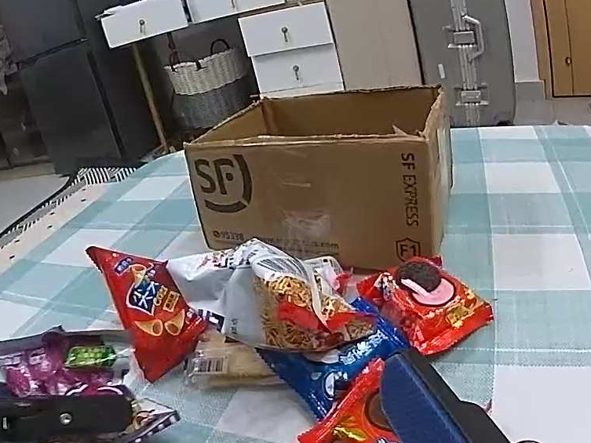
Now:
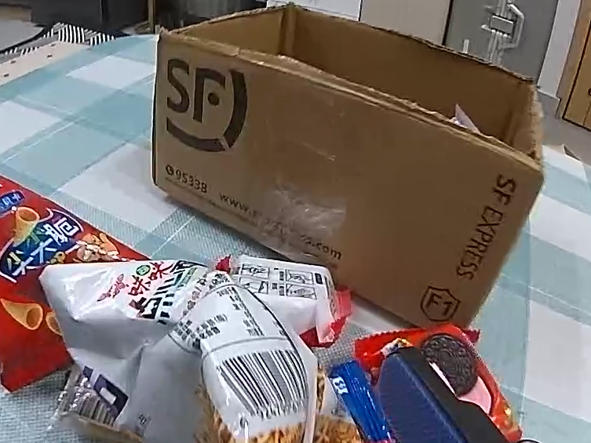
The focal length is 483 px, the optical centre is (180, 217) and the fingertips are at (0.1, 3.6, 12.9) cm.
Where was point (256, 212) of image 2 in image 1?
[278, 239]
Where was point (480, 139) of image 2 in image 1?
[387, 138]
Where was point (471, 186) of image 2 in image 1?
[390, 167]
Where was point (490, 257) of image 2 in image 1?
[421, 206]
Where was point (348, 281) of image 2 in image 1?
[349, 262]
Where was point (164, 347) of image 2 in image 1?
[236, 275]
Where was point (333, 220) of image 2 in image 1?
[324, 224]
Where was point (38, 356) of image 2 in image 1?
[165, 352]
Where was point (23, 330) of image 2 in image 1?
[152, 338]
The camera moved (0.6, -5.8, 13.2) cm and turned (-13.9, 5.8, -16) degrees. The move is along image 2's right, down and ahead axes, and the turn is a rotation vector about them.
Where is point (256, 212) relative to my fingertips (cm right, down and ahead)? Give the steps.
Match in image 1: (278, 239)
Lens distortion: small
Without the rotation = (278, 239) rotated by (13.9, -5.8, 16) degrees = (236, 142)
Disparity in y = 142 - 212 = -70 px
Pixels from centre = 142 - 217 = -75 px
Depth = (focal length * move down - pixels from centre * move ahead) / disparity = (483 * (-5.8) - (-75) * 13.2) / (-70) = (-2801.4 - (-990)) / (-70) = -1811.4 / (-70) = 25.9 cm
Right of the camera = (x - centre x) * depth / focal length = (256 - 180) * 25.9 / 483 = 4.1 cm
Down from the camera = (y - centre y) * depth / focal length = (212 - 217) * 25.9 / 483 = -0.3 cm
From the fingertips = (right, down, depth) - fingertips = (4.1, -0.3, 25.9) - (0.1, 3.6, 12.9) = (4.0, -3.9, 13.0) cm
Between the fingers? no
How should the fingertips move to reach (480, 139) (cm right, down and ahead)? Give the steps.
Match in image 1: (387, 138)
Lens distortion: too large to triangulate
Depth: about 16.5 cm
Right of the camera: about 12.1 cm
Down from the camera: about -3.1 cm
From the fingertips = (right, down, depth) - fingertips = (12.1, -3.1, 16.5) - (0.1, 3.6, 12.9) = (12.0, -6.7, 3.6) cm
Between the fingers? no
